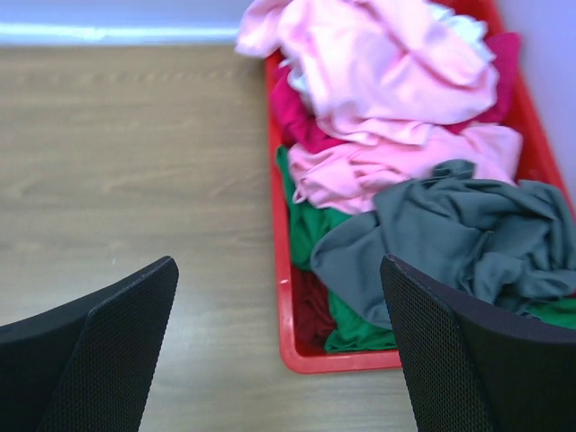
Input: Estimate the left/right move needed to align the gripper with the pink fabric at column 340, row 177. Answer in centimeters.
Output: Right: 5.3 cm
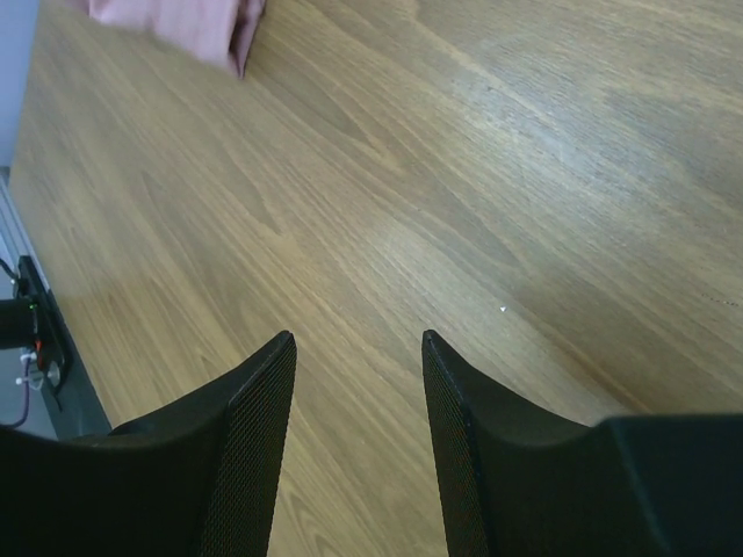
Input: Estimate the left/right move needed to align the gripper with the pink fabric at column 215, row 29. Answer in centimeters.
Output: Left: 9.6 cm
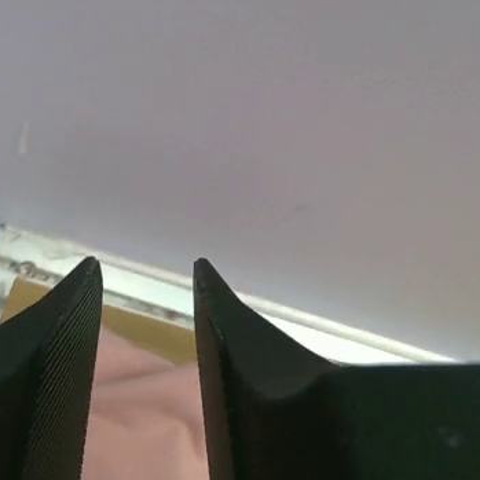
Input: Estimate the left/right move needed to align the gripper with the pink fabric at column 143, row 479. Answer in centimeters.
Output: Left: 0.7 cm
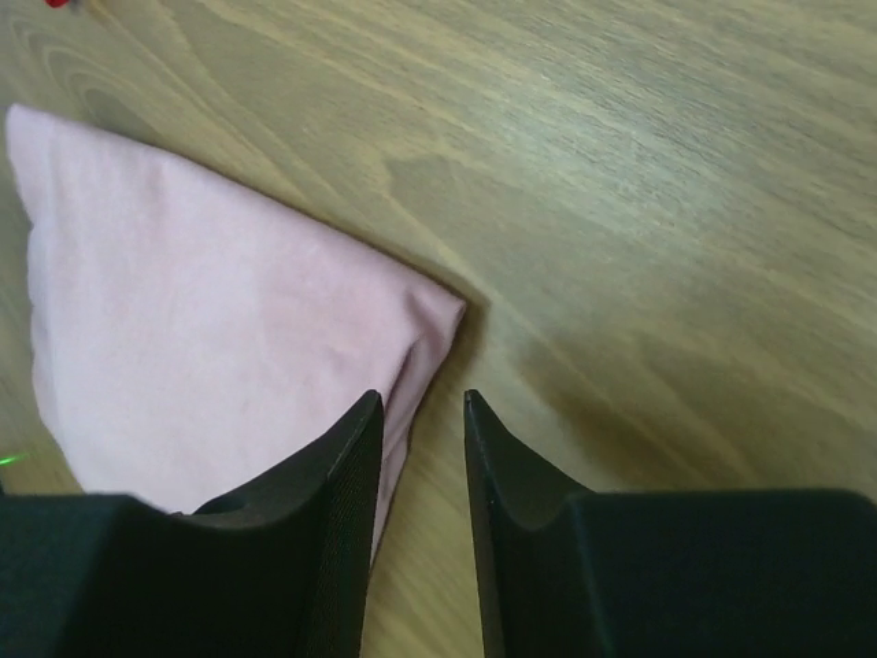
Input: Estimate the left/right move needed to align the gripper with the pink fabric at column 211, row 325. Answer in centimeters.
Output: Left: 9.4 cm
